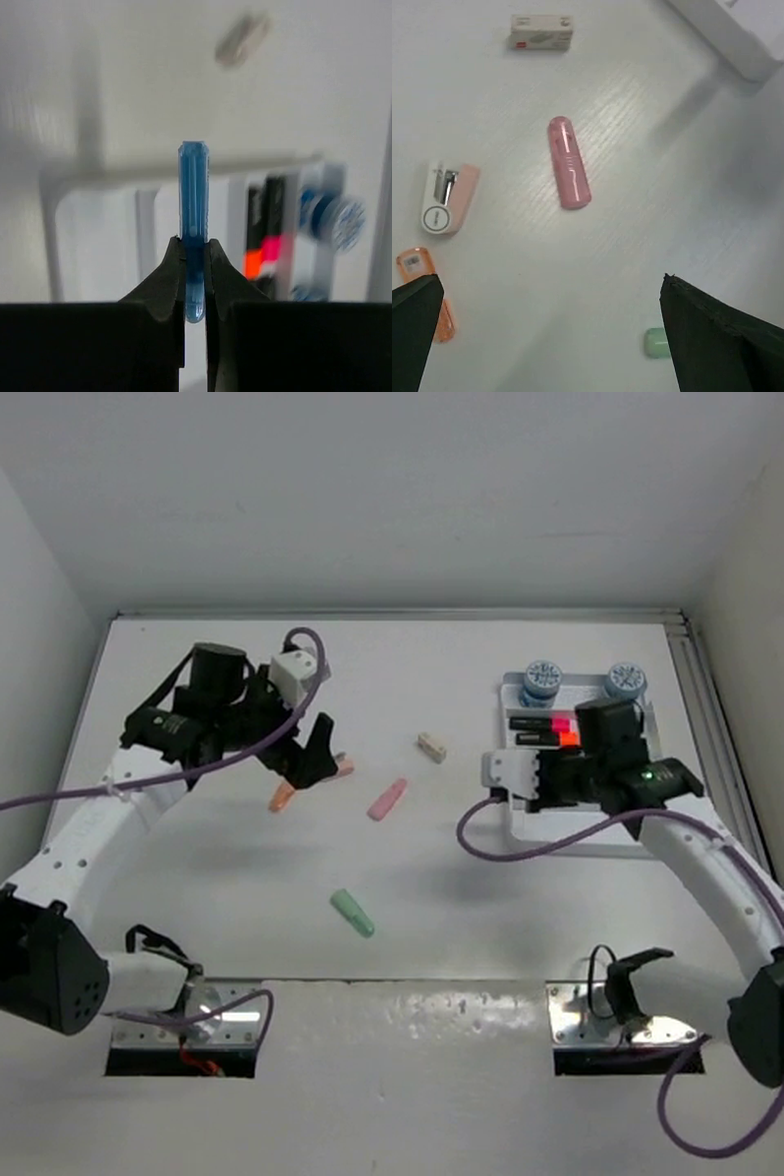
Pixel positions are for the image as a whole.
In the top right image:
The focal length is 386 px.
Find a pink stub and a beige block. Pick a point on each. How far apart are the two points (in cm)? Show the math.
Pink stub: pixel (570, 175), depth ~ 34.9 cm
Beige block: pixel (540, 31), depth ~ 33.6 cm
Gap in the image plane ~ 12.7 cm
Depth gap = 34.9 - 33.6 = 1.3 cm
Straight-line distance = sqrt(gap in the image plane**2 + depth gap**2) = sqrt(12.7**2 + 1.3**2) = 12.8 cm
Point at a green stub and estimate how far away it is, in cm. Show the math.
Position in the image: (655, 342)
Edge pixels: (652, 329), (658, 359)
Apparent size = sqrt((658 - 652)**2 + (359 - 329)**2) = 31 px
True size ~ 2.8 cm
Depth = focal length * true size / apparent size = 386 * 2.8 / 31 = 34.9 cm
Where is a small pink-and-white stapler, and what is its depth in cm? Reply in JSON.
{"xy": [447, 194], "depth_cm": 32.5}
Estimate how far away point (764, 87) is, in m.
0.392
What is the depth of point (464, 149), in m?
0.349
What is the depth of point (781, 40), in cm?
39.5
